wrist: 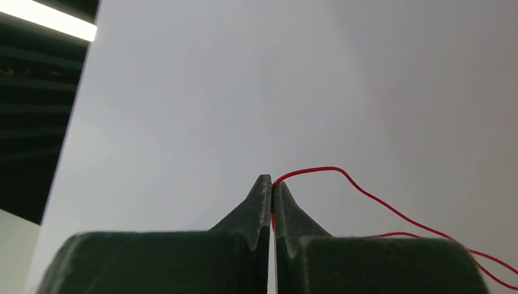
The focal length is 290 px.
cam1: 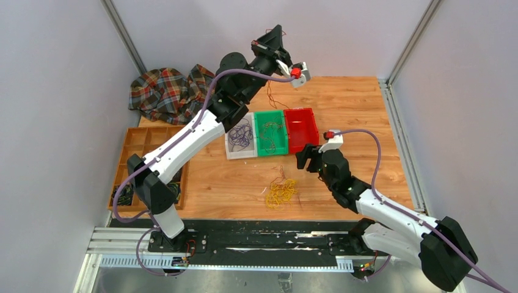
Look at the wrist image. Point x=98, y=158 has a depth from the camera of 22.1 inches.
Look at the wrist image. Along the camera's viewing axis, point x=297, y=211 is 3.8 inches out.
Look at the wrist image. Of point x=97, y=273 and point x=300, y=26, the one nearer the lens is point x=97, y=273.
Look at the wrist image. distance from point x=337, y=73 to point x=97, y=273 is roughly 18.9 inches
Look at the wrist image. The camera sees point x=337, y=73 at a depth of 18.5 inches.
